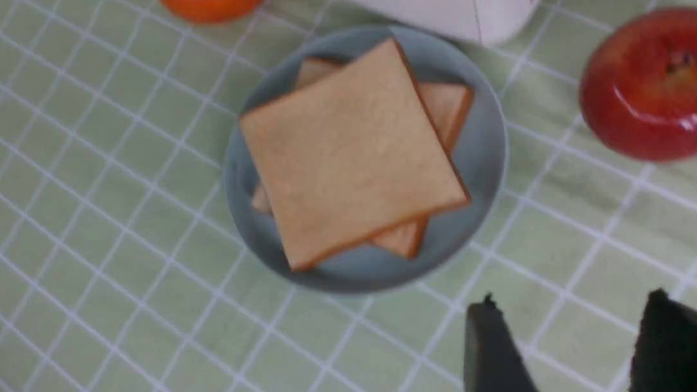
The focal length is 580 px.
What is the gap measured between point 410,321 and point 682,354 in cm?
27.5

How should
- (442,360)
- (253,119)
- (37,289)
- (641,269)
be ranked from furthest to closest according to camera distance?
(37,289) > (253,119) > (442,360) > (641,269)

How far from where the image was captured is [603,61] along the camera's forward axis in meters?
0.287

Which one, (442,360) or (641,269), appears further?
(442,360)

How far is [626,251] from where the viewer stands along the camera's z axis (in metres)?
0.328

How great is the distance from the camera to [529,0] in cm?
33.9

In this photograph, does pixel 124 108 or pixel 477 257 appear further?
pixel 124 108

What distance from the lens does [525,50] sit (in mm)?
366

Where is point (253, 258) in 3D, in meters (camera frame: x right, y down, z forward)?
(-0.067, 0.044, 0.406)

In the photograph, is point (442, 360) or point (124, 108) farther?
point (124, 108)

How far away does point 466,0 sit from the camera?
1.007ft

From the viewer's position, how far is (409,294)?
364mm

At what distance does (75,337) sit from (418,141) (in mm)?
306

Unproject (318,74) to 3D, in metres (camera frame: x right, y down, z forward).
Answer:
(-0.021, -0.082, 0.394)

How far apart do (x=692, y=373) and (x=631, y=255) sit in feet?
0.853

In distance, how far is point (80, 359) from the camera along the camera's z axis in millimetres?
441

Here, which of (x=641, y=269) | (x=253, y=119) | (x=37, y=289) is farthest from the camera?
(x=37, y=289)

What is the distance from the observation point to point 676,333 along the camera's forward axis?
3.72 inches

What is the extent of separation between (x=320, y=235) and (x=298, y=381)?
101 mm

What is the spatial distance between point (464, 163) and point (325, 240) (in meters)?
0.098

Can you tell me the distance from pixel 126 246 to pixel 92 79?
152 millimetres

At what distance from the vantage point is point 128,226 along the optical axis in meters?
0.448

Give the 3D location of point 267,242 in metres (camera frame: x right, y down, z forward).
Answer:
(-0.055, 0.032, 0.395)
